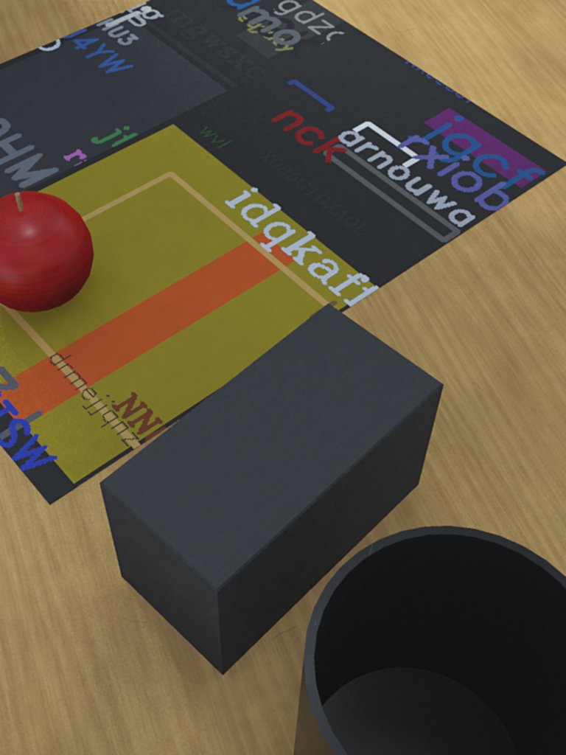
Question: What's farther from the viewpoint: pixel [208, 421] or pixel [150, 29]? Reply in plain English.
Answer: I think pixel [150, 29].

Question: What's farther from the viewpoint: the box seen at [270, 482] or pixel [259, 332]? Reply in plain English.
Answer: I think pixel [259, 332].

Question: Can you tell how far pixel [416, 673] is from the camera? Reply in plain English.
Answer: It's about 0.394 metres away.

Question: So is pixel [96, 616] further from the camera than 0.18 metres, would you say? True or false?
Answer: True.

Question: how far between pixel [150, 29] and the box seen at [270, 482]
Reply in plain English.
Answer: Approximately 0.432 metres.

